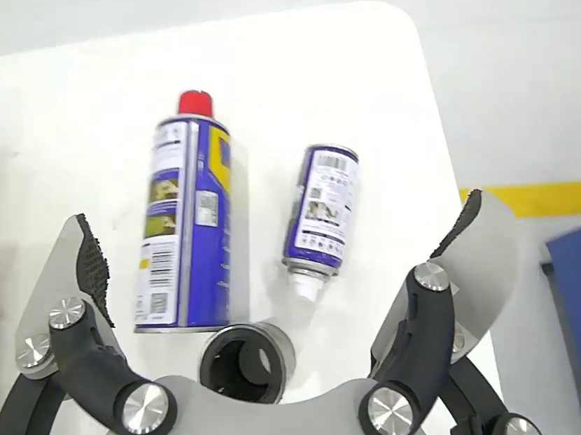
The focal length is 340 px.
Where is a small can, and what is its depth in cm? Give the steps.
Position in the image: (323, 215)
Opposite edges: (303, 297), (337, 144)
Apparent size = sqrt((337 - 303)^2 + (297 - 144)^2) = 157 px
Actual size ≈ 11.3 cm
Depth = focal length * actual size / apparent size = 340 * 11.3 / 157 = 24.5 cm
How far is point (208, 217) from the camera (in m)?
0.239
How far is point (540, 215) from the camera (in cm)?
89.1
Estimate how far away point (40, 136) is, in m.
0.370
